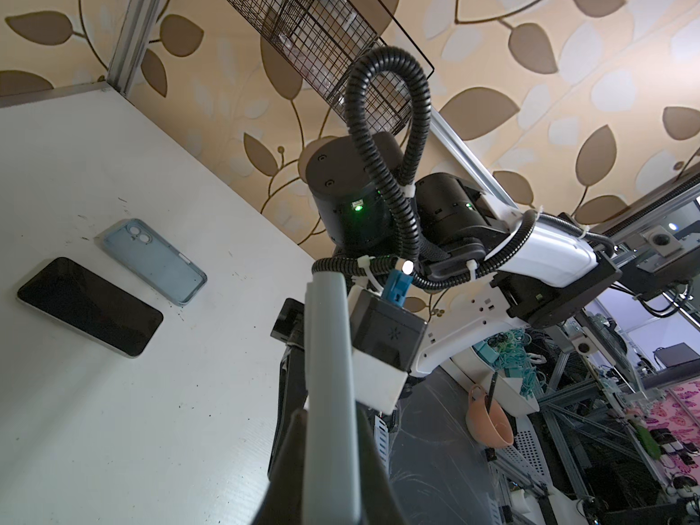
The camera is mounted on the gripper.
- What distance is the empty pale-blue case from the camera at?
- 18.8 inches
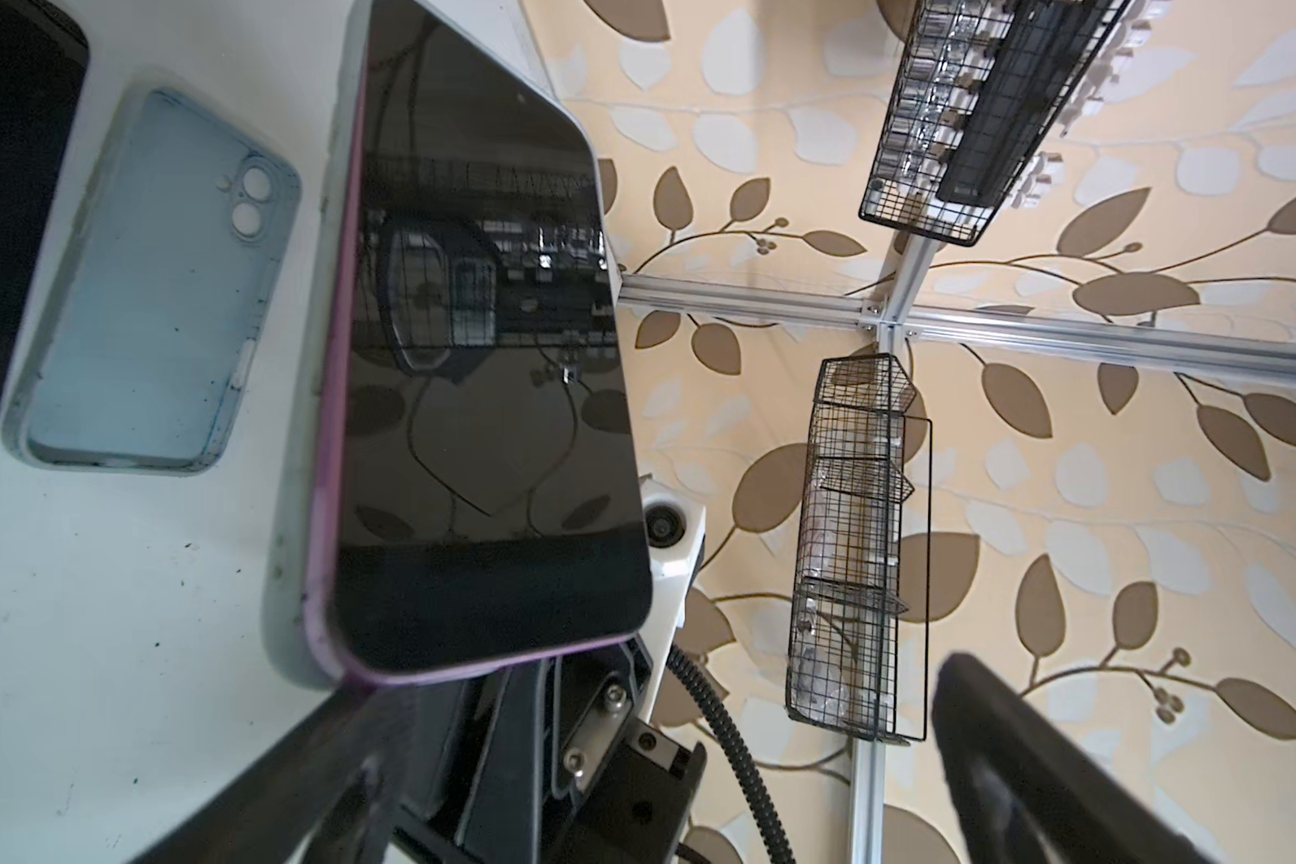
- What distance is the empty pale blue case from the camera at?
- 9.1 inches
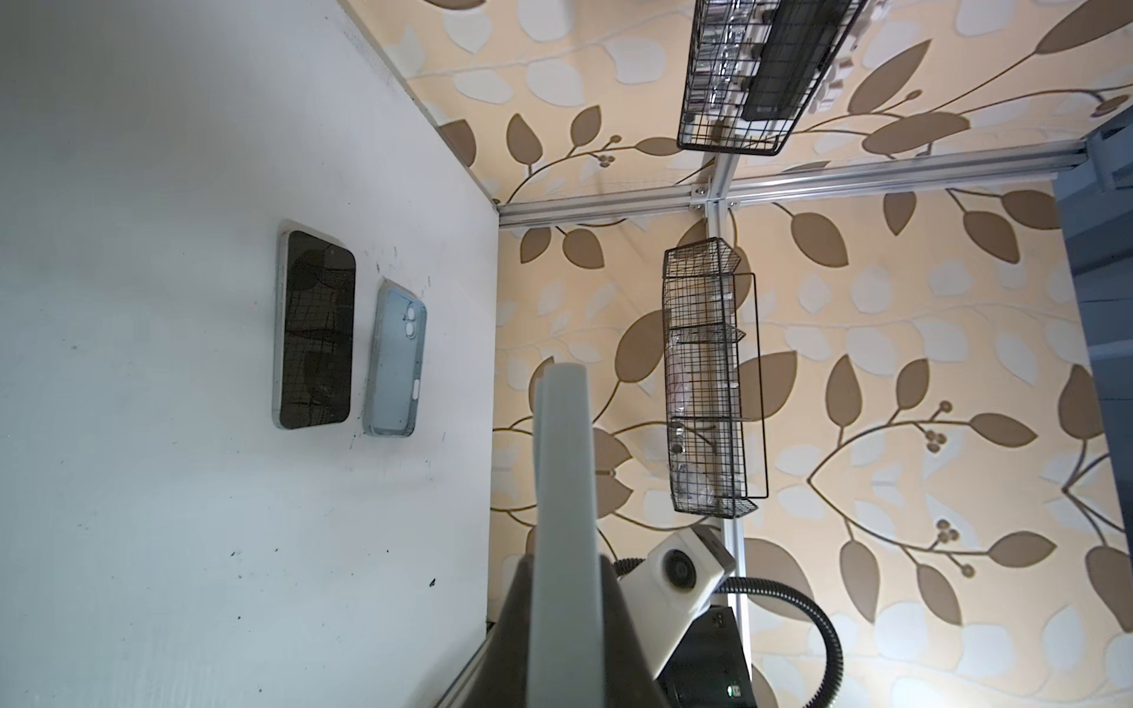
- What distance is the pale blue shell from the camera at?
- 17.3 inches
